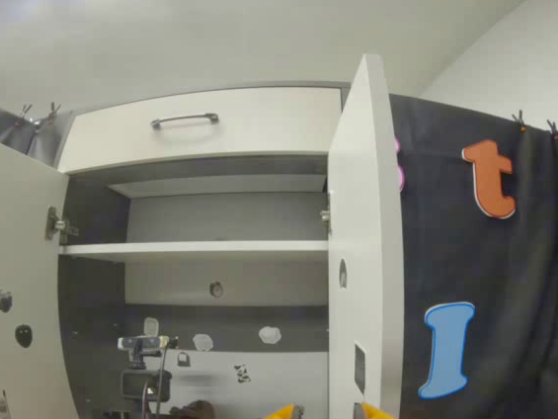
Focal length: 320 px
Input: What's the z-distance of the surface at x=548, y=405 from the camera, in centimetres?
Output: 54.3 centimetres
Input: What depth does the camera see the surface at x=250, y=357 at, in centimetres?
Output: 65.5 centimetres
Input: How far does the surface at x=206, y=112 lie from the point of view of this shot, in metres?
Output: 0.507 metres
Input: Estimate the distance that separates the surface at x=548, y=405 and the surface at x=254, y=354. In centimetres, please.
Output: 98.4 centimetres
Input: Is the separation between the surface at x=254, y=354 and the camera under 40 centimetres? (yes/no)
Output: No
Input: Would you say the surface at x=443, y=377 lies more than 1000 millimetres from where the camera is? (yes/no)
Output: No
